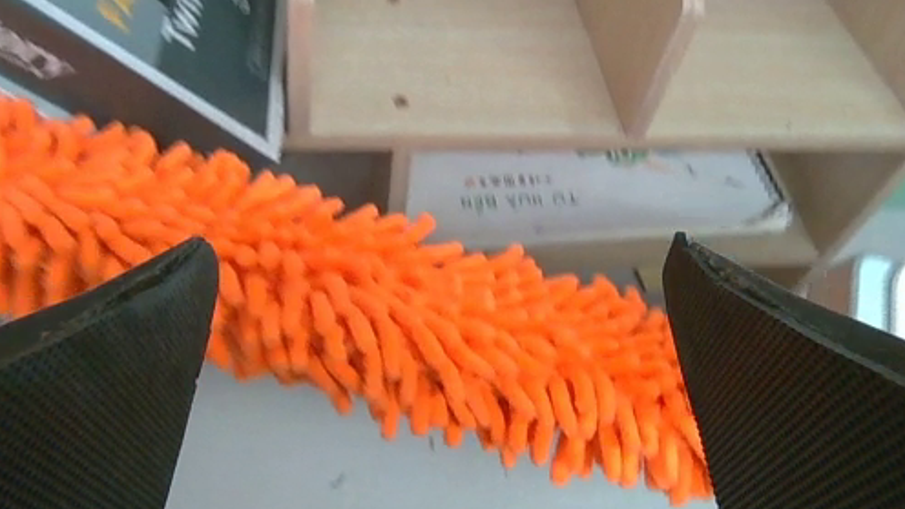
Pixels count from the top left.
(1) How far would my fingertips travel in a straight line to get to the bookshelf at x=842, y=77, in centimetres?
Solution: 40.9 centimetres
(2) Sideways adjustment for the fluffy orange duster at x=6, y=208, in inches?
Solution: Left by 5.8 inches
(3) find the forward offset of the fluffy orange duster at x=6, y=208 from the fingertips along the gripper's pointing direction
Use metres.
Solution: 0.062 metres
